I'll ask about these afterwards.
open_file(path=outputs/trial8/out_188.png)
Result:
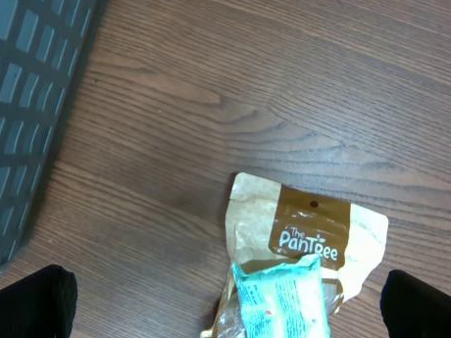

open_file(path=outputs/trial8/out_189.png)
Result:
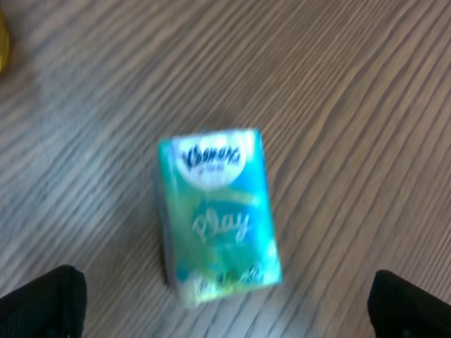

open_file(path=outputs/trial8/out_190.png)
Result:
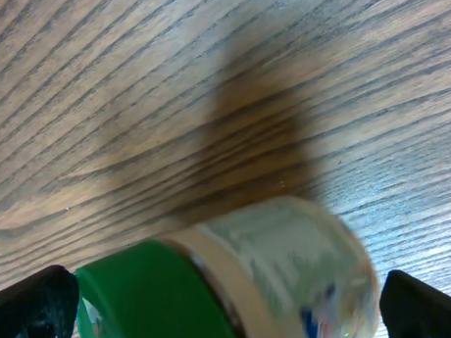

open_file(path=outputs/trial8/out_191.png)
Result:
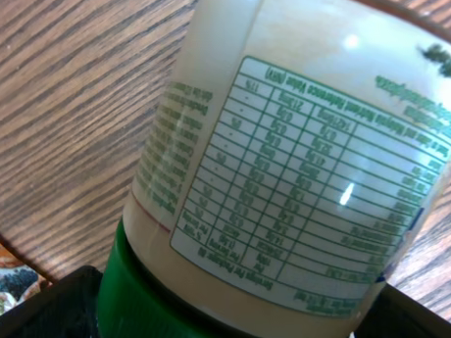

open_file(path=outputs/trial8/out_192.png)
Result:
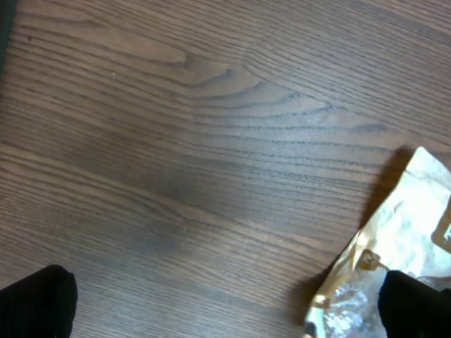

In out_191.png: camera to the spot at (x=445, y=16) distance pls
10.2 cm
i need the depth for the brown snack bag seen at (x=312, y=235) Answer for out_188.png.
28.2 cm
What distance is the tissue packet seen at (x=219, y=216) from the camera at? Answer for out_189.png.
13.4 cm
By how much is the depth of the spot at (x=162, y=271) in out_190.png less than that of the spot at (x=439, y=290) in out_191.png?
3.8 cm
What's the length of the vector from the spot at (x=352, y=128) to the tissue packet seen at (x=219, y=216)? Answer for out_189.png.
11.1 cm
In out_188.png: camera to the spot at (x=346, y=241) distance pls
28.5 cm
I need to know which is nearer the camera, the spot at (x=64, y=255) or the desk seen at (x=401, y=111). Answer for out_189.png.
The spot at (x=64, y=255)
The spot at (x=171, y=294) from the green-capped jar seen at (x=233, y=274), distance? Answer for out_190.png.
1.8 cm
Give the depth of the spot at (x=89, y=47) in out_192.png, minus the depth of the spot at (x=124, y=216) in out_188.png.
-6.1 cm
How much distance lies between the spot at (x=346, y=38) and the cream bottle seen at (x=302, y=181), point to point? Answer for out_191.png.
2.5 cm
